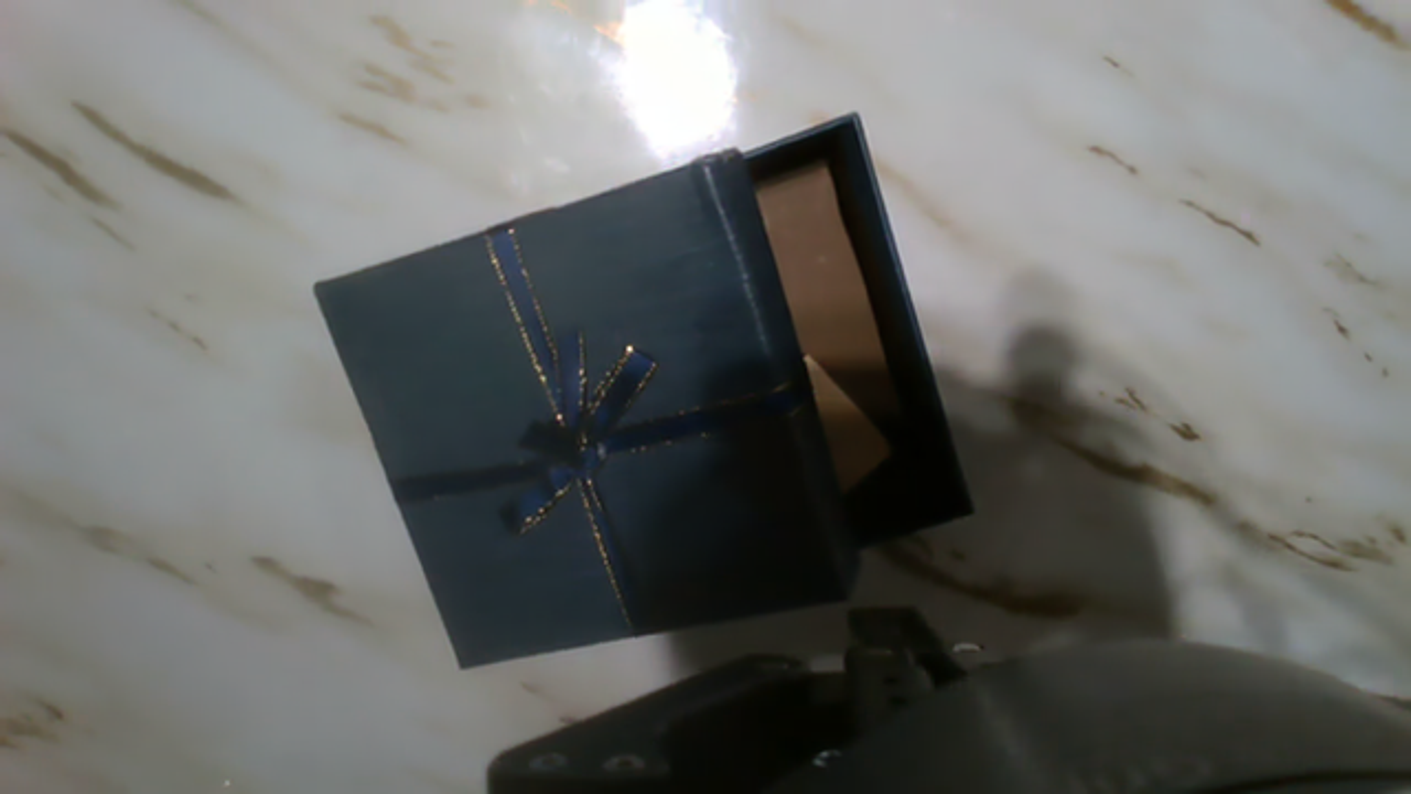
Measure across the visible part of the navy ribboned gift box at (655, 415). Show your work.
True size ~ 14.6 cm
Endpoints: (585, 201), (722, 618)
Size in the image = sqrt((722 - 585)**2 + (618 - 201)**2) = 439 px
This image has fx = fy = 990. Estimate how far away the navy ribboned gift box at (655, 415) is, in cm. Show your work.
Depth = focal length * true size / size in the image = 990 * 14.6 / 439 = 32.9 cm
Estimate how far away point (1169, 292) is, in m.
0.414
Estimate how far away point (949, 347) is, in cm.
41.6
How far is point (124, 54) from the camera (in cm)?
38.6
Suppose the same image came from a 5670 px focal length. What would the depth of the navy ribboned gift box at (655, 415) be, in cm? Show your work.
Depth = focal length * true size / size in the image = 5670 * 14.6 / 439 = 188.6 cm
